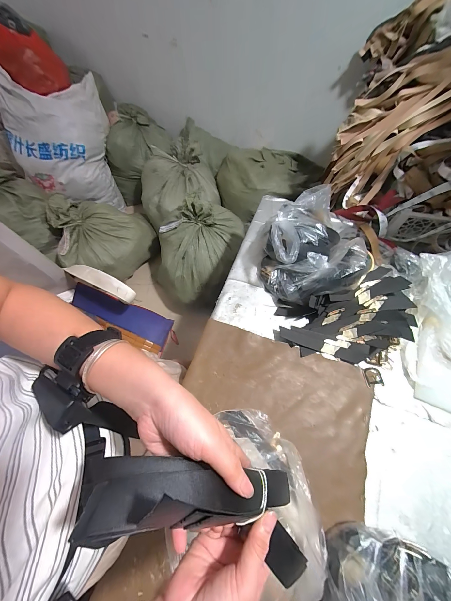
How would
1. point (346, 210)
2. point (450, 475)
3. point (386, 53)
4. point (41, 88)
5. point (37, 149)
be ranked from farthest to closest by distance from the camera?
point (37, 149)
point (41, 88)
point (386, 53)
point (346, 210)
point (450, 475)

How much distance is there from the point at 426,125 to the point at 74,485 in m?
1.112

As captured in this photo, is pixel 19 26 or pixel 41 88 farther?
pixel 19 26

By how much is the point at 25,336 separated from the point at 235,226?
43.28 inches

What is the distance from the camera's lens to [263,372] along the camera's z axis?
2.021 ft

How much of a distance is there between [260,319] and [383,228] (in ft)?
1.564

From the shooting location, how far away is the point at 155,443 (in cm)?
22.5

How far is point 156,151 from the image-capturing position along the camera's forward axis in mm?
1395

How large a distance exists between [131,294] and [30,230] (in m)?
1.032

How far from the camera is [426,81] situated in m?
0.715

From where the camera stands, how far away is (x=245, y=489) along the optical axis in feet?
0.701

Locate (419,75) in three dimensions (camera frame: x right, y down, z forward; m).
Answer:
(0.584, -0.678, 0.720)

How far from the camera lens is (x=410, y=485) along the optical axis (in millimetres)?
530

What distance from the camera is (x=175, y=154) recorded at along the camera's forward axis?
1.360m

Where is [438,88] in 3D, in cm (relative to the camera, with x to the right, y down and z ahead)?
(59.6, -59.3, 66.7)

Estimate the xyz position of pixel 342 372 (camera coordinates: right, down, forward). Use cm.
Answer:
(30.4, 18.7, 62.2)

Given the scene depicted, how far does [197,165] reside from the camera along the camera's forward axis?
1.401m

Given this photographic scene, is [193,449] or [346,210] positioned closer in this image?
[193,449]

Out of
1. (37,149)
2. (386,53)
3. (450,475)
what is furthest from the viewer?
(37,149)

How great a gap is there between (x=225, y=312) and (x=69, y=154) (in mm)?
1360

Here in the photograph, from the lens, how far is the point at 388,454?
55.0 centimetres

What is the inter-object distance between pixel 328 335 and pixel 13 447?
2.126 feet
